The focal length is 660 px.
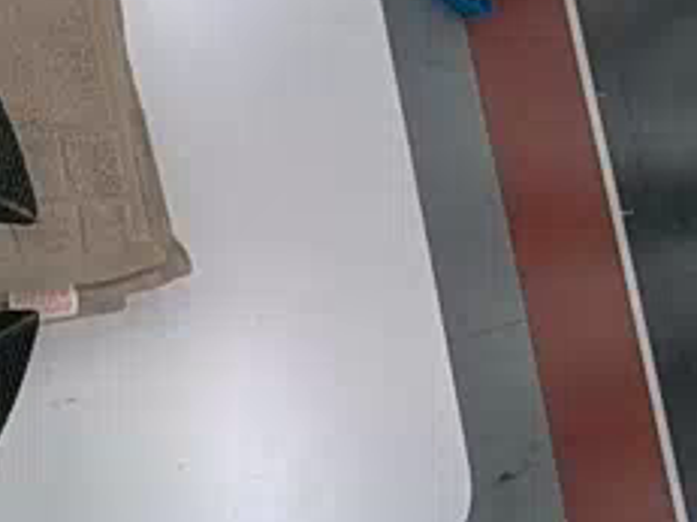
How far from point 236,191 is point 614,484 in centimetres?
245.5

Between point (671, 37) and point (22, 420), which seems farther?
point (671, 37)

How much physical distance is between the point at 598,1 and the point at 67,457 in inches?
136.47

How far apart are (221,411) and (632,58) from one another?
354.4 cm

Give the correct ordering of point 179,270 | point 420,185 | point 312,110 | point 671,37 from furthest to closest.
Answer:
point 671,37
point 420,185
point 312,110
point 179,270

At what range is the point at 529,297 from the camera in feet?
7.319

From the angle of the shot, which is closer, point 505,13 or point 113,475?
point 113,475

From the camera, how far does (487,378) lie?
1968mm

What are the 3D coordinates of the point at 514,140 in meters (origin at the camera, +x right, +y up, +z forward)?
(0.561, 0.417, 2.355)

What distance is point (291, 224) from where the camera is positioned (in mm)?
377

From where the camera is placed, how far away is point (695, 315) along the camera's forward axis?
11.027 ft

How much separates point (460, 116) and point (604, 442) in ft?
4.149

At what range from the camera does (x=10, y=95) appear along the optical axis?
263 mm

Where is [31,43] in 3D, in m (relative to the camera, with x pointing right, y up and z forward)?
(-0.140, 0.097, 0.274)

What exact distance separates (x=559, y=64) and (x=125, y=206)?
9.027 feet

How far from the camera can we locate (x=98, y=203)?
0.278m

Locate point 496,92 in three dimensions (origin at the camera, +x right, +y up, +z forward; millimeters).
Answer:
(494, 577, 2322)

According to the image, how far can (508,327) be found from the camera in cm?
210.3

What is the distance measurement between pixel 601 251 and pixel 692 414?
0.967m

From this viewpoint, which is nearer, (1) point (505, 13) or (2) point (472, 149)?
(2) point (472, 149)

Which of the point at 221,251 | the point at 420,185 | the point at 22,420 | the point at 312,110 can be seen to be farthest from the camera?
the point at 420,185

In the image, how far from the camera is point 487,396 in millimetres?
1951

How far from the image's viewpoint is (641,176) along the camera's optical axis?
3179 millimetres
